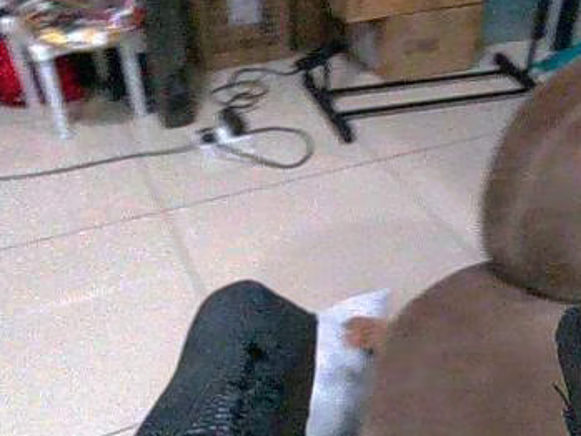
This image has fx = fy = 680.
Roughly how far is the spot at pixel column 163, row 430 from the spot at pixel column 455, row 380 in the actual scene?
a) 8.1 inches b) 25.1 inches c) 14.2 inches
b
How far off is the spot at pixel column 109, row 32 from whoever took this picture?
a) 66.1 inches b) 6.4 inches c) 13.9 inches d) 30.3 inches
a
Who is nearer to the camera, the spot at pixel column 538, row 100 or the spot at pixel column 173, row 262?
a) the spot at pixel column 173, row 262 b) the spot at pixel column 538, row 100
b
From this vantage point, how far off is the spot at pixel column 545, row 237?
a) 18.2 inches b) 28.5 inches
b
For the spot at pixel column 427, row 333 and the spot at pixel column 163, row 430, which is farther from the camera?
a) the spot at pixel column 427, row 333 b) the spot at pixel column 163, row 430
a
